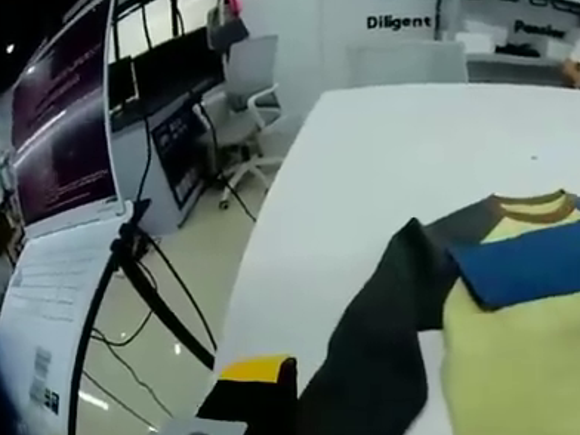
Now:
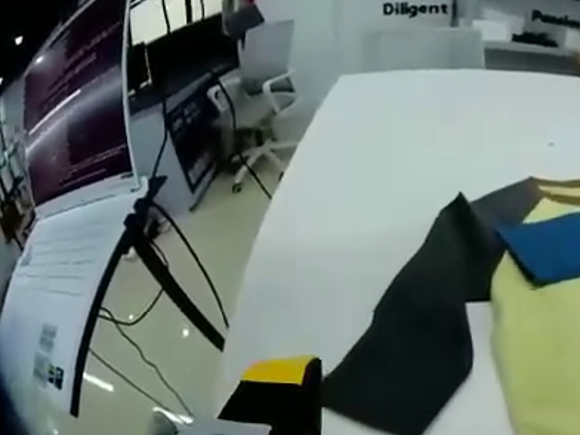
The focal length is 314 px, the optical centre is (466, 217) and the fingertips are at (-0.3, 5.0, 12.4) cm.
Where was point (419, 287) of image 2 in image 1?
[372, 315]
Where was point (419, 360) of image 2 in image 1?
[377, 391]
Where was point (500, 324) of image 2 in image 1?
[451, 353]
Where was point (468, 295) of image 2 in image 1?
[419, 323]
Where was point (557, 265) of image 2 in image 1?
[513, 288]
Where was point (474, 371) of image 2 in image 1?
[428, 402]
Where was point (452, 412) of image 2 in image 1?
out of view
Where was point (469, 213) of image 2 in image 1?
[422, 238]
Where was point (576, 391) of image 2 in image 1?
[529, 420]
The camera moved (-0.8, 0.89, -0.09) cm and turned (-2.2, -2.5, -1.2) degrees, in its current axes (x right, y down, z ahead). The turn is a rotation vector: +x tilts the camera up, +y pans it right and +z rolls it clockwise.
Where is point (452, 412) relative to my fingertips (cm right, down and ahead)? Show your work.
In image 1: out of view, so can't triangulate
Estimated depth ≈ 21.2 cm
Right of the camera ≈ -1.1 cm
Down from the camera ≈ 15.2 cm
From the fingertips = (right, down, depth) - fingertips = (-1.1, 15.2, 21.2) - (-0.3, 5.0, 12.4) = (-0.8, 10.2, 8.8) cm
Is that point where the fingertips would close? no
